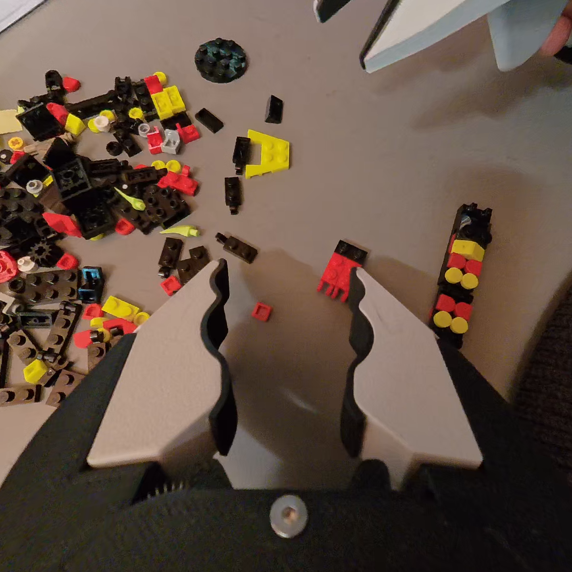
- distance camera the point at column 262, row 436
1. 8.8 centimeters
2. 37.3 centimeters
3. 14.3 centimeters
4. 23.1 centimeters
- 3. 14.3 centimeters
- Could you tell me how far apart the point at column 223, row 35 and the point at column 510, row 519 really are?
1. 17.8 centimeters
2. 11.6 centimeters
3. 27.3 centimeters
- 3. 27.3 centimeters
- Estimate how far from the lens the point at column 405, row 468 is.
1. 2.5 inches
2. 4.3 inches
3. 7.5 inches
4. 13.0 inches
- 1. 2.5 inches
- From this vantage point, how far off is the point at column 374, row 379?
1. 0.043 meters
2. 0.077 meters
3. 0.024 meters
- 2. 0.077 meters
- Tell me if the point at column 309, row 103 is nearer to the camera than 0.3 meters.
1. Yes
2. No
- 1. Yes
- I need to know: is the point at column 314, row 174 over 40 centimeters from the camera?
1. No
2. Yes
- 1. No
